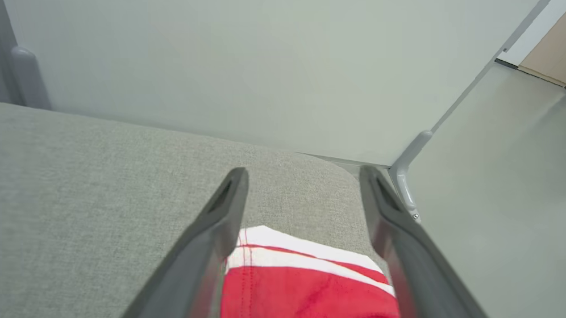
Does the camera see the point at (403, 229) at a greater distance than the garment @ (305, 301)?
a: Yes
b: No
b
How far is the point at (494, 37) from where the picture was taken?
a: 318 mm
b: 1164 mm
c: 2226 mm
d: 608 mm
d
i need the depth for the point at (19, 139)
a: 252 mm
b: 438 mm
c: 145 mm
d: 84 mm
a
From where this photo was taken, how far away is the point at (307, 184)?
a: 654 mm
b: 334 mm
b
